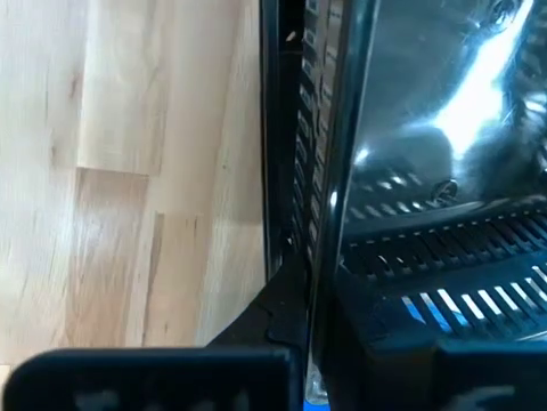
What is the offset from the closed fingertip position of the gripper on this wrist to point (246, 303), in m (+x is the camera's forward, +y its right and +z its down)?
(0.139, -0.028, 0.046)

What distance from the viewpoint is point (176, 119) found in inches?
8.22

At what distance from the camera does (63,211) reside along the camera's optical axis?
7.93 inches

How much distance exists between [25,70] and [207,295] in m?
0.159

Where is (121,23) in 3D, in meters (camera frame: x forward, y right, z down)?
(0.190, -0.078, -0.094)

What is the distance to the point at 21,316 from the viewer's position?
0.207 m

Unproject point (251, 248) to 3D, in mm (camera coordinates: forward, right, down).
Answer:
(240, -14, 28)

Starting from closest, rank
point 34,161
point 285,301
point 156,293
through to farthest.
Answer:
1. point 285,301
2. point 34,161
3. point 156,293

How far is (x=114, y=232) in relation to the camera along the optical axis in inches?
8.35

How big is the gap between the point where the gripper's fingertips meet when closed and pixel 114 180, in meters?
0.142

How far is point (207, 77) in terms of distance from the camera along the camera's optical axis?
0.209m

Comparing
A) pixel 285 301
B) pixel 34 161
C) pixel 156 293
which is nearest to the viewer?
pixel 285 301

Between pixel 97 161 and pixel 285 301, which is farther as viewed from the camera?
pixel 97 161

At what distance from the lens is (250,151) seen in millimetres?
226

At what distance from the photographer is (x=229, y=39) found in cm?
20.7

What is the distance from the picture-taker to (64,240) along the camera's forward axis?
0.672ft

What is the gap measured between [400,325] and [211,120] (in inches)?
6.88

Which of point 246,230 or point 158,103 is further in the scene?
point 246,230

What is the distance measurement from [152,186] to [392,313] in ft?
0.567

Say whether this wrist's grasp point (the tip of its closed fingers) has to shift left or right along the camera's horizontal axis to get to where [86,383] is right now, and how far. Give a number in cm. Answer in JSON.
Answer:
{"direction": "left", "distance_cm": 2.9}

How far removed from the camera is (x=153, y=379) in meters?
0.035

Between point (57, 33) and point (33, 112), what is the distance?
0.041 meters

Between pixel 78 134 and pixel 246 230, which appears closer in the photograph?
pixel 78 134

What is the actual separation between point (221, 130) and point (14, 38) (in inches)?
4.31

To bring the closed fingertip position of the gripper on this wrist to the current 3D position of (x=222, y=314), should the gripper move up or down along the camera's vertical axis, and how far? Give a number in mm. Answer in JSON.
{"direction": "down", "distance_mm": 53}

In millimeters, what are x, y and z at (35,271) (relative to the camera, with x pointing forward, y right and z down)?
(204, -132, 36)

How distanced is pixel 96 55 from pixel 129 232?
0.316 feet
